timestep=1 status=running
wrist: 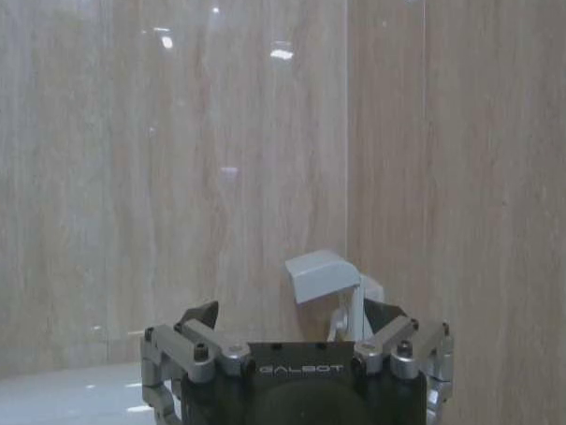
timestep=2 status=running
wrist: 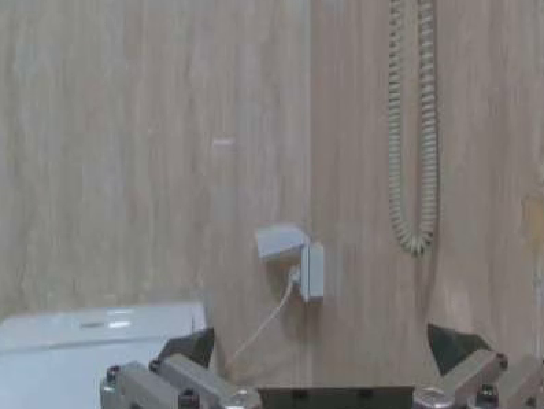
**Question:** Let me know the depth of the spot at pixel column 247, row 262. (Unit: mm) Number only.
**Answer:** 1039

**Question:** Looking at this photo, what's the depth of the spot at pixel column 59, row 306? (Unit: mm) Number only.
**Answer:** 992

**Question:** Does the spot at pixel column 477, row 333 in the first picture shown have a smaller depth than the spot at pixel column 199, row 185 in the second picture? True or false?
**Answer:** True.

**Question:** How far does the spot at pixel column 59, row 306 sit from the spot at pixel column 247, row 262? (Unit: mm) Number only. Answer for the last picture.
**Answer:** 408

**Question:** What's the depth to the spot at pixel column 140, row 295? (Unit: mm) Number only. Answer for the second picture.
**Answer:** 1013

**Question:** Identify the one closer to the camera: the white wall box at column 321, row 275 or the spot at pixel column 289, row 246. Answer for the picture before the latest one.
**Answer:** white wall box at column 321, row 275

